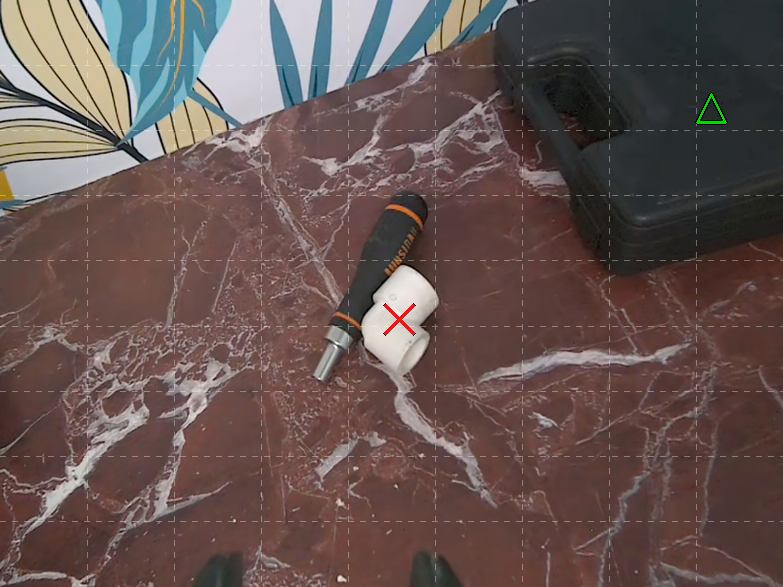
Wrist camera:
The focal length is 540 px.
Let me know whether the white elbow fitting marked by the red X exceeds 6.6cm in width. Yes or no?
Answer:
No
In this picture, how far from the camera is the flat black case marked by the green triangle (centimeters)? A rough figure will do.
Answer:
35cm
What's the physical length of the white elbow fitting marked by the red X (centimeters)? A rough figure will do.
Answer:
6cm
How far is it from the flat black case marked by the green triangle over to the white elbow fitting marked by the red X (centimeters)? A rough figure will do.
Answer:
24cm
